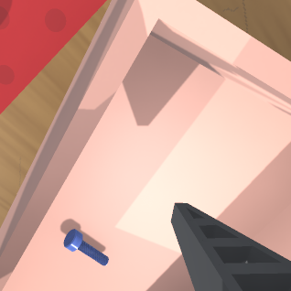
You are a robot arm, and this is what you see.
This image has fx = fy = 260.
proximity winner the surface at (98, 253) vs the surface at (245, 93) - The surface at (245, 93).
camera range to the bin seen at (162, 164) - 14 cm.
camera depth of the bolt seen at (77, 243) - 14 cm.
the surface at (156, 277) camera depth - 18 cm.
